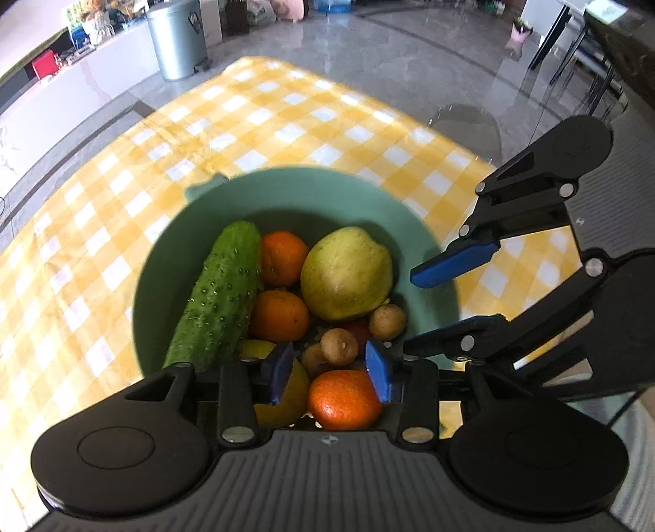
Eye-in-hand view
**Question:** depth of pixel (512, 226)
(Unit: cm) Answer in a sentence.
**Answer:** The distance between the lens and pixel (512, 226) is 13.0 cm.

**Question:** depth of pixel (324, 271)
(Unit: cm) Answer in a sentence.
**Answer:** The distance between the lens and pixel (324, 271) is 20.2 cm.

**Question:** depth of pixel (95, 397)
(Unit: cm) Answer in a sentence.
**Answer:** The distance between the lens and pixel (95, 397) is 19.6 cm.

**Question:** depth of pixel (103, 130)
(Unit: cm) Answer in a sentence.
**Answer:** The distance between the lens and pixel (103, 130) is 94.7 cm.

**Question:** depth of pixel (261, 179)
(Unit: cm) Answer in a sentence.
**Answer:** The distance between the lens and pixel (261, 179) is 20.9 cm.

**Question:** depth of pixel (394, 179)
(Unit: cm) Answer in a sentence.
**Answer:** The distance between the lens and pixel (394, 179) is 31.6 cm.

